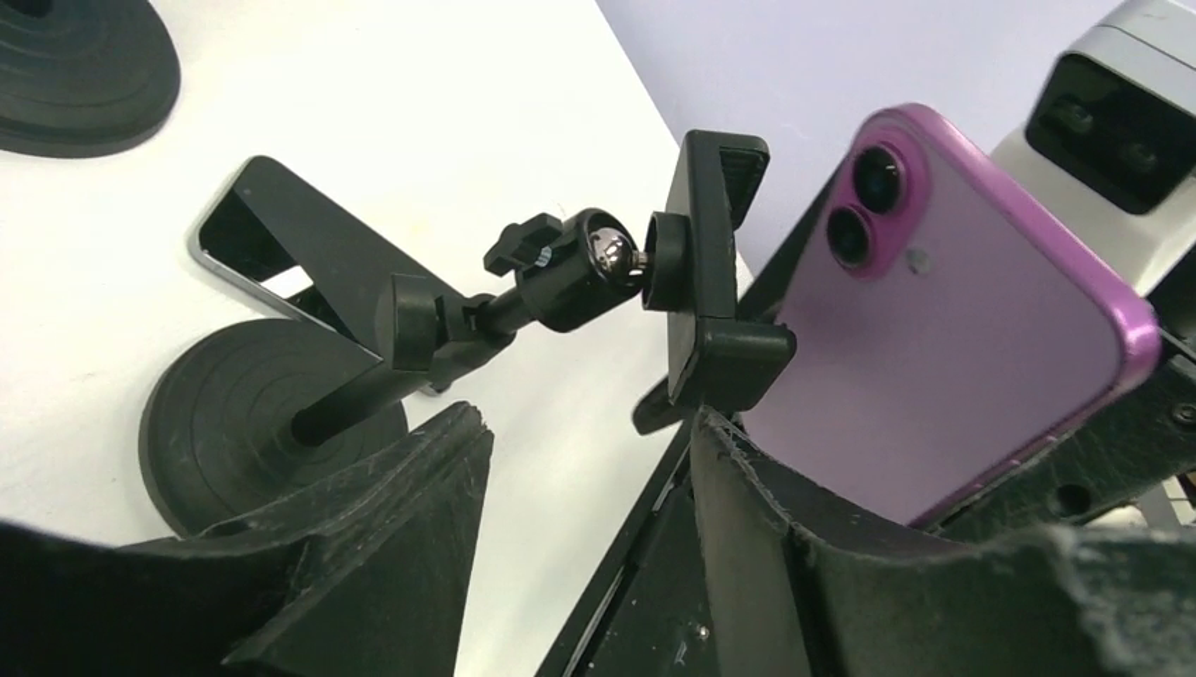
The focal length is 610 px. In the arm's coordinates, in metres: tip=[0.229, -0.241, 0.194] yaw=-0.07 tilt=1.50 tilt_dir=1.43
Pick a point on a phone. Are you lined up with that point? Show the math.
Phone: at (978, 334)
Spot straight below the gripper: (275, 545)
Error right in the picture ≈ 0.029 m
Error up in the picture ≈ 0.001 m
Picture right, in the arm's axes = (cos(yaw), sin(yaw)) = (cos(-0.07), sin(-0.07)) = (0.998, -0.070)
Picture up, in the arm's axes = (-sin(yaw), cos(yaw)) = (0.070, 0.998)
Move = error right × picture right + error up × picture up = 0.029 × (0.998, -0.070) + 0.001 × (0.070, 0.998) = (0.029, -0.001) m
Target = tip + move = (0.229, -0.241) + (0.029, -0.001) = (0.258, -0.242) m
Distance to move = √(0.029² + (-0.001)²) = 0.029 m
Lined up (within 0.02 m)? 0.029 ≥ 0.02, so no
